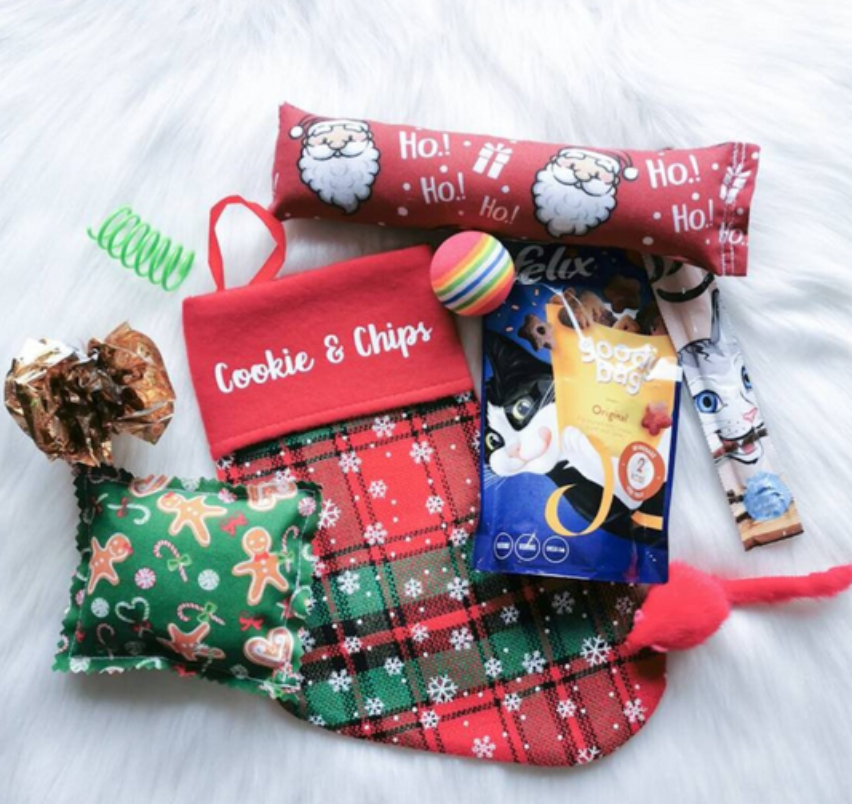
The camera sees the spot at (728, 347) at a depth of 632 millimeters.
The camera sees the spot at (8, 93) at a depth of 651 millimeters.
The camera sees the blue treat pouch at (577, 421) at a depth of 615 millimeters.
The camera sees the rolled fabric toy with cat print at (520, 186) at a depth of 605 millimeters.
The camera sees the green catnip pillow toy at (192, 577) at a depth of 606 millimeters.
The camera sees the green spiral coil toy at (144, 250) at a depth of 639 millimeters.
